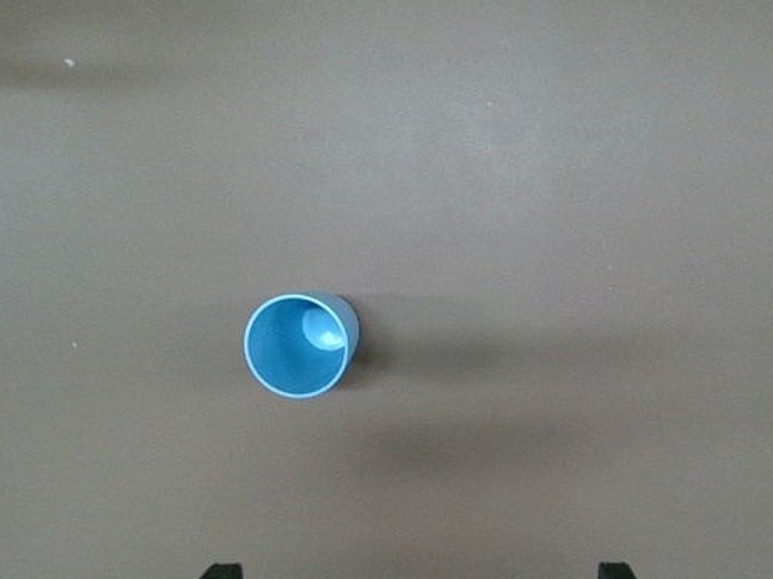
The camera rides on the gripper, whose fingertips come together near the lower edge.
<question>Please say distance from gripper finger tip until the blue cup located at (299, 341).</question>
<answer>402mm</answer>
